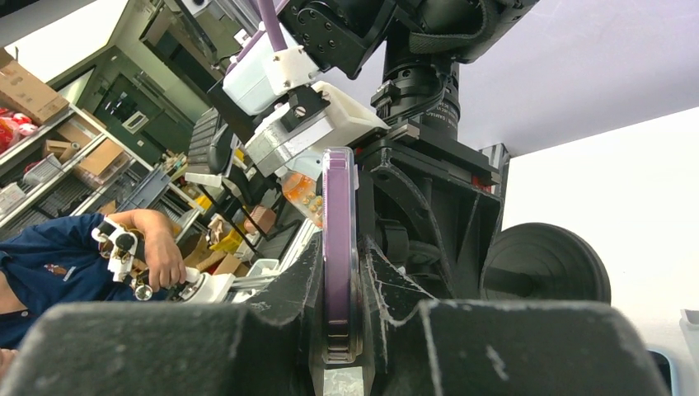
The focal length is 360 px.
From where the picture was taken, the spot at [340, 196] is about 118 millimeters away.
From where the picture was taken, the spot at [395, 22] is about 245 millimeters away.
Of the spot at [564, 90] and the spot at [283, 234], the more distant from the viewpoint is the spot at [283, 234].
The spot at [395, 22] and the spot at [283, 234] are 2807 millimeters apart.
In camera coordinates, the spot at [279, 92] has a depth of 172 millimeters.
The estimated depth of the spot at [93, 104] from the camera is 4116 millimeters.
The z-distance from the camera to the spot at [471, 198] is 217 millimeters.
